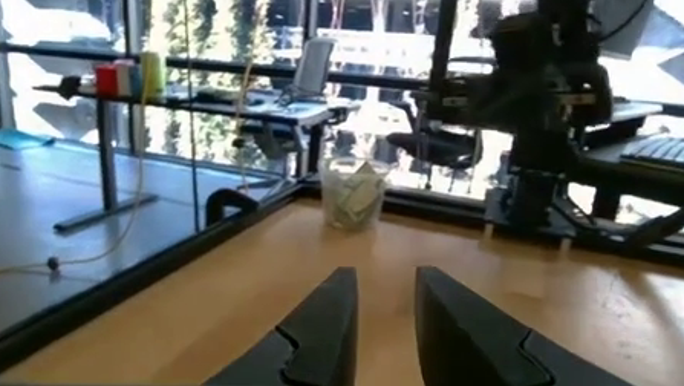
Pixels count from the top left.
The picture puts the spot at (308, 137) at a depth of 253 cm.
The picture puts the spot at (315, 178) at a depth of 88 cm.
As the crow flies, the spot at (312, 308) to the spot at (315, 178) is 80 cm.
In camera coordinates, the spot at (374, 129) has a depth of 314 cm.
In the real scene, the spot at (293, 296) and the spot at (97, 288) are separated by 19 cm, point to point.
The range from the camera to the spot at (97, 288) is 46 cm.
Relative to the camera, the spot at (293, 296) sits at a depth of 52 cm.
In this image, the depth of the spot at (312, 308) is roughly 8 cm.
